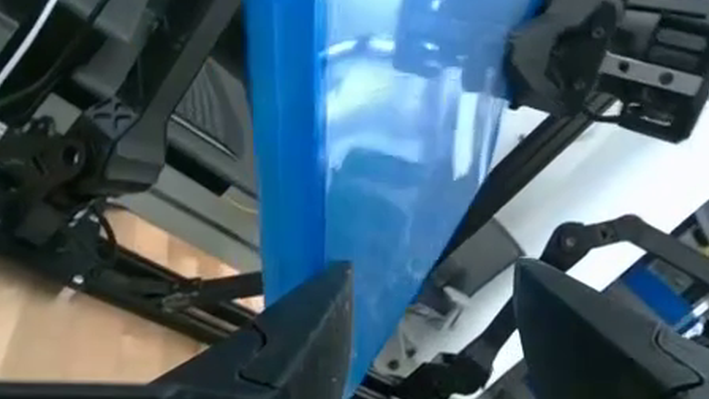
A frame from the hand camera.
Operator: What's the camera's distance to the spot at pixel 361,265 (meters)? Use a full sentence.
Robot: The spot at pixel 361,265 is at a depth of 0.130 m.
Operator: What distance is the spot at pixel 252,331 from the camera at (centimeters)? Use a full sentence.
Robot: The camera sees the spot at pixel 252,331 at a depth of 7.2 cm.
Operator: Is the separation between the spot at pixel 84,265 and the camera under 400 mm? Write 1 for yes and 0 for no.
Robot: 0
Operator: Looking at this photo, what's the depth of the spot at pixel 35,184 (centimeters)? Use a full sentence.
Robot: The z-distance from the camera to the spot at pixel 35,184 is 46.3 cm.
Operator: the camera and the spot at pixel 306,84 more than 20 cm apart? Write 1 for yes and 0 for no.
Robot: 0
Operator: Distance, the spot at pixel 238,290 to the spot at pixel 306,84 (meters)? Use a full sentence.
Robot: The distance of the spot at pixel 238,290 from the spot at pixel 306,84 is about 0.523 m.
